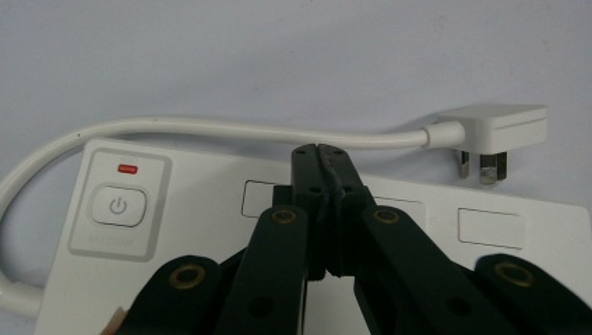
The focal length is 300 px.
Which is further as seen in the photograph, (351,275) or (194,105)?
(194,105)

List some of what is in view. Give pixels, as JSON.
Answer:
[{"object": "power strip", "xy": [432, 231]}]

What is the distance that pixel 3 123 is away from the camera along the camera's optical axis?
0.446 ft

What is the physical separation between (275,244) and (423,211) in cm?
8.2

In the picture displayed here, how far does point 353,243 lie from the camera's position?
0.259 ft

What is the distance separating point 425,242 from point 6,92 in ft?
0.605

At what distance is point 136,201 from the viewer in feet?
0.359

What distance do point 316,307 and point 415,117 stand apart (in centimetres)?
10.8

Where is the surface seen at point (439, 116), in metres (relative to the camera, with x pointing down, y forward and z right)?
(-0.026, 0.152, 0.072)

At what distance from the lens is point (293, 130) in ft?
0.430

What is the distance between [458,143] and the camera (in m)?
0.136

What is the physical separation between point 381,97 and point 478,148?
5.4 cm

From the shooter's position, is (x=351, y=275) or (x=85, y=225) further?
(x=85, y=225)

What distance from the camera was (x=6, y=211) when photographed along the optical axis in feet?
0.418

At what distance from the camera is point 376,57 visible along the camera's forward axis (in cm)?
16.5

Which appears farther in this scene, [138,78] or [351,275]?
[138,78]

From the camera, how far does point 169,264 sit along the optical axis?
6.1 centimetres

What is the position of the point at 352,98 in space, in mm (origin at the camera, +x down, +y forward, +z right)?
(-36, 158, 29)
